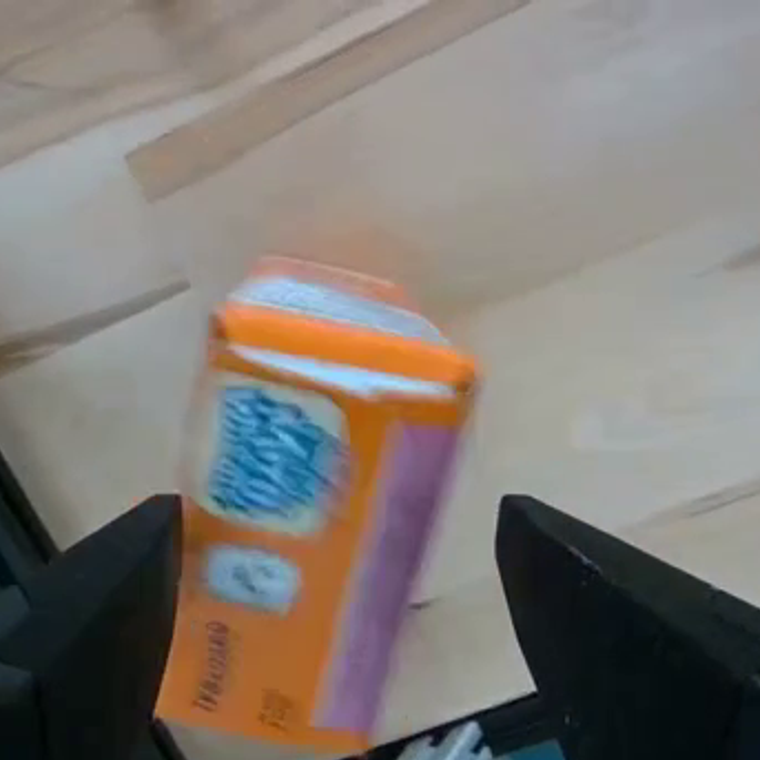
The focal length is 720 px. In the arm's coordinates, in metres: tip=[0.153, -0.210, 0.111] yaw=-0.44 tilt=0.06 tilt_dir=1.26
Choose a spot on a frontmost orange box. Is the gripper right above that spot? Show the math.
Frontmost orange box: pixel (335, 388)
Going straight down, the gripper lands at: (346, 502)
Gap right in the image ≈ -0.001 m
Gap up in the image ≈ 0.019 m
Image right, in the arm's axes = (cos(yaw), sin(yaw)) = (cos(-0.44), sin(-0.44)) = (0.905, -0.426)
Image up, in the arm's axes = (-sin(yaw), cos(yaw)) = (0.426, 0.905)
Move = gap right · image right + gap up · image up = -0.001 · (0.905, -0.426) + 0.019 · (0.426, 0.905) = (0.007, 0.018) m
New position = tip + move = (0.153, -0.210) + (0.007, 0.018) = (0.160, -0.192) m
Distance to move = √(0.007² + 0.018²) = 0.019 m
Lined up (within 0.02 m)? 0.019 < 0.02, so yes
